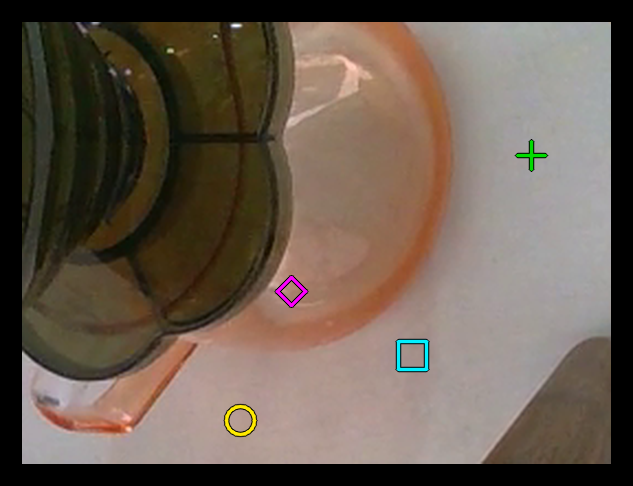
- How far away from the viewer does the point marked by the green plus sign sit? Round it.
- 22 centimeters
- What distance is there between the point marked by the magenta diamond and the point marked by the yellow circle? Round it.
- 5 centimeters
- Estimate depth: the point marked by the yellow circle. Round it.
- 27 centimeters
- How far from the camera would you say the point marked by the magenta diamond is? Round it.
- 25 centimeters
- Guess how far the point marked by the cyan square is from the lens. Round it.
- 24 centimeters
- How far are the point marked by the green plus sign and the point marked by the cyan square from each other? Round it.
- 6 centimeters
